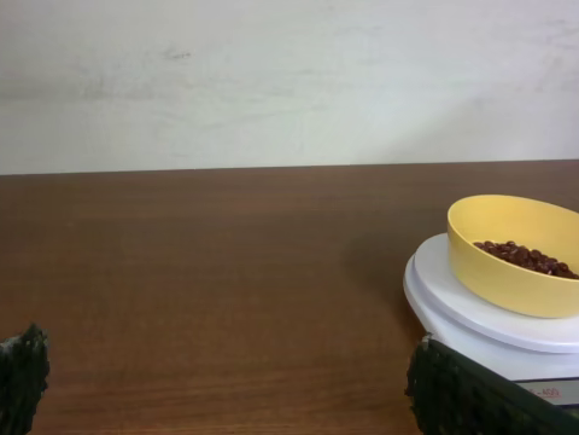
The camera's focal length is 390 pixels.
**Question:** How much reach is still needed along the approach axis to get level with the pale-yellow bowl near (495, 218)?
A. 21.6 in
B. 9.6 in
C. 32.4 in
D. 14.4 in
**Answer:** B.

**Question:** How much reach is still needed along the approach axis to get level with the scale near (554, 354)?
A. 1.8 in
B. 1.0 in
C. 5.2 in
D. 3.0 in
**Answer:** C.

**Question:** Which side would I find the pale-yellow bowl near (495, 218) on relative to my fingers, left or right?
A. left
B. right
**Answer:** B.

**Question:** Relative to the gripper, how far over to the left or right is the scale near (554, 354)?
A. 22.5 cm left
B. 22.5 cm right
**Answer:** B.

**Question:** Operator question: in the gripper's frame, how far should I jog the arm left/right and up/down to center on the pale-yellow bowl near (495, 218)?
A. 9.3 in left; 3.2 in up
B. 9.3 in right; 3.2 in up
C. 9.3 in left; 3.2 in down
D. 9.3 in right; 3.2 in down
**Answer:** D.

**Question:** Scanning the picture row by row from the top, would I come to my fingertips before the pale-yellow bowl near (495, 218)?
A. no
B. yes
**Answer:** A.

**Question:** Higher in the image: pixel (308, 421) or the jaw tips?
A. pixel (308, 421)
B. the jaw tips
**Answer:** B.

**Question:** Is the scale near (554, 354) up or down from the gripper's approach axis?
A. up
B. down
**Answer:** B.

